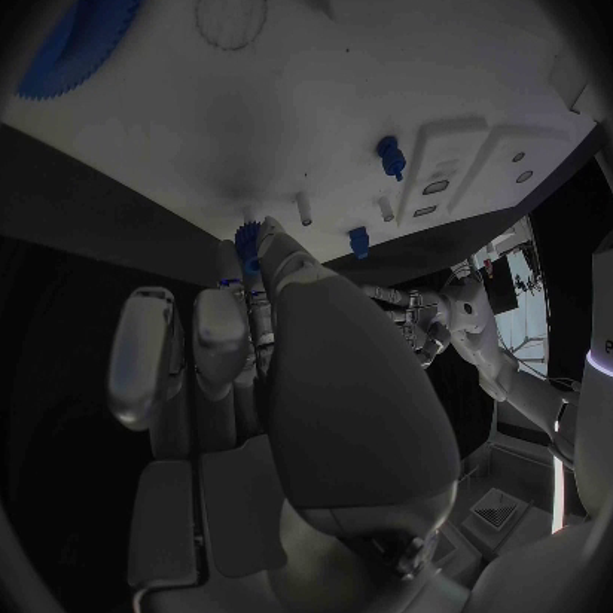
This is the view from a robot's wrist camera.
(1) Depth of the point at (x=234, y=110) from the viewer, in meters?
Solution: 0.069 m
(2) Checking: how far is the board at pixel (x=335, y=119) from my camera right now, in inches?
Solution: 3.4 in
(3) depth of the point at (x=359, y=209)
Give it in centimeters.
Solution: 17.3 cm
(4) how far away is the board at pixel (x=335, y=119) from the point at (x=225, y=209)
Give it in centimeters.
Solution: 8.7 cm
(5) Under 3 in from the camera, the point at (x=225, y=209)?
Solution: No
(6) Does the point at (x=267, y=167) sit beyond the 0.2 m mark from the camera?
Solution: No
